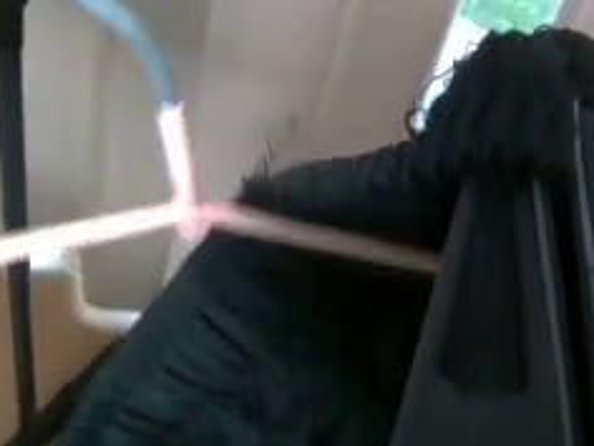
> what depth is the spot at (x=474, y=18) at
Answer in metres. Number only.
0.658
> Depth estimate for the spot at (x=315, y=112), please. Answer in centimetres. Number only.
84.4
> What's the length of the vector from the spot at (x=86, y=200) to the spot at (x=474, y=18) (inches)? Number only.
28.5
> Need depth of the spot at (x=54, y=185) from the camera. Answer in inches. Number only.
48.7
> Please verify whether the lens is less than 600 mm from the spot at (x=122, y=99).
no
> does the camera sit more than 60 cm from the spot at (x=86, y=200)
yes
